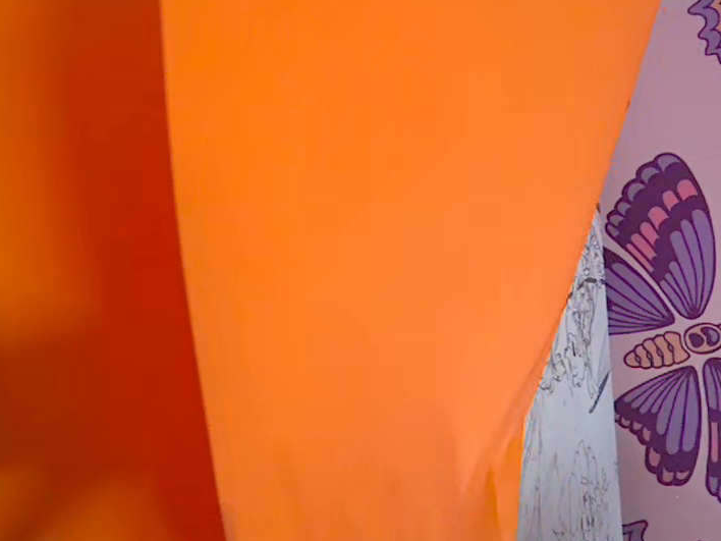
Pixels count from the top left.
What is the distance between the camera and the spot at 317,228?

I'd say 119 mm.

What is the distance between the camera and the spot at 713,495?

I'd say 717 mm.

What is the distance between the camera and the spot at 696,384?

I'd say 726 mm.

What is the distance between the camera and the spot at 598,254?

I'd say 693 mm.

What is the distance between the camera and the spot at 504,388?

I'd say 201 mm.

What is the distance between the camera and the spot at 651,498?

I'd say 738 mm.

